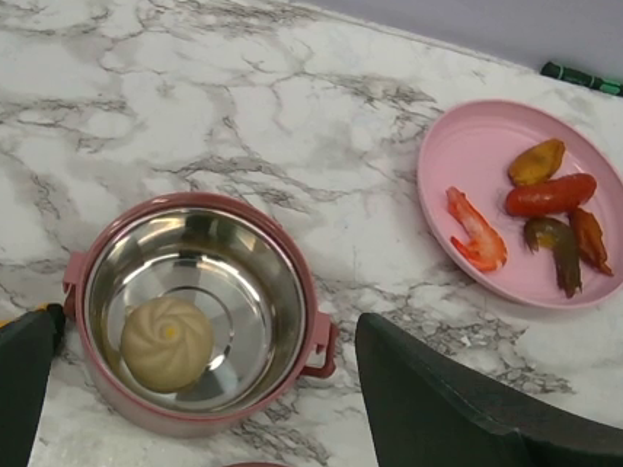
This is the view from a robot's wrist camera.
1. If a hook dragged the plate at [457, 153] horizontally until it reached the nearer side edge of the picture, would it move left or right?
right
2. If the gripper is at the image centre, which way, left or right, must it move in the image to get away from the plate at [457, 153]?
left
